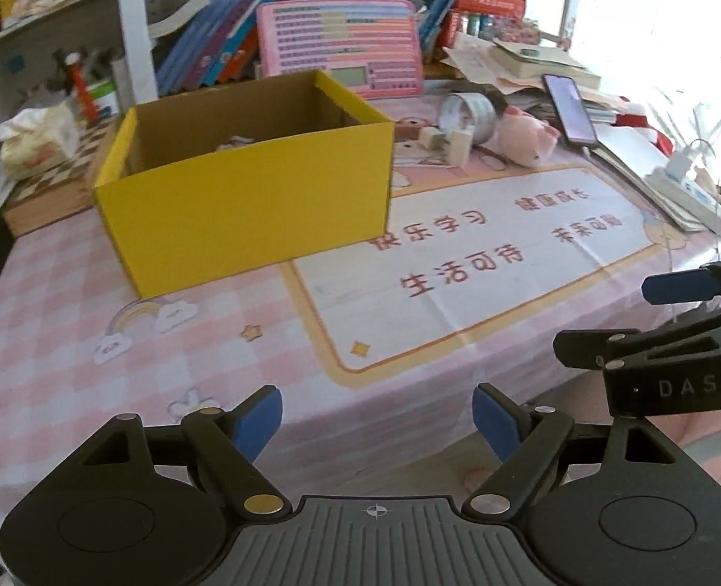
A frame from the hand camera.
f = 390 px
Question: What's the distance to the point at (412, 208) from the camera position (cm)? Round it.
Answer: 41 cm

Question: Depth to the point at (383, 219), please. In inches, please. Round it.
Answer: 14 in

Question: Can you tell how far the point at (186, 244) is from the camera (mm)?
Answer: 290 mm

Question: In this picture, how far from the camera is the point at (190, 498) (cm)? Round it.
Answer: 6 cm

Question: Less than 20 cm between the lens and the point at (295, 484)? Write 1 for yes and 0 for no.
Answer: 0

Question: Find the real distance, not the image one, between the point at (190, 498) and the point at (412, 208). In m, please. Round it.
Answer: 0.39 m

